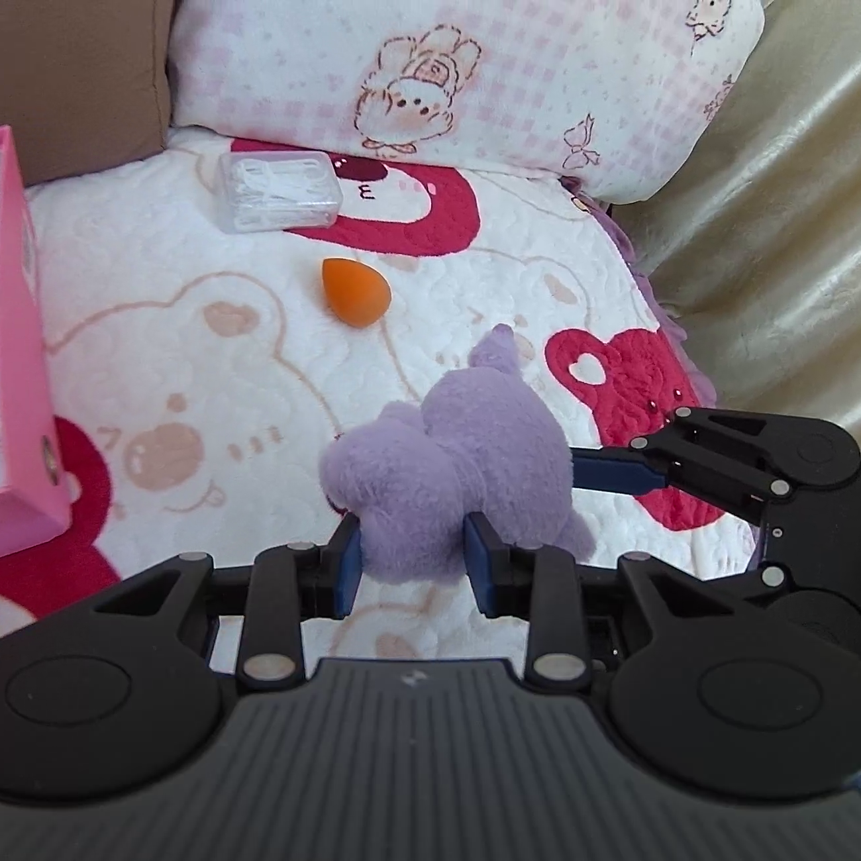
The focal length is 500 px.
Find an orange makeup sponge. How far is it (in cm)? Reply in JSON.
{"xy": [355, 292], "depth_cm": 31.6}
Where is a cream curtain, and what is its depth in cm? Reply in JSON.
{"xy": [805, 199], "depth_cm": 53.4}
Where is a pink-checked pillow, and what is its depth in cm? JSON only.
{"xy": [473, 80], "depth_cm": 36.7}
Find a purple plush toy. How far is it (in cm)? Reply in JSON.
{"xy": [447, 457], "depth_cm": 16.1}
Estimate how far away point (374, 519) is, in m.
0.143
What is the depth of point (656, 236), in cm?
74.4
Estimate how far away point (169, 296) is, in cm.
28.9
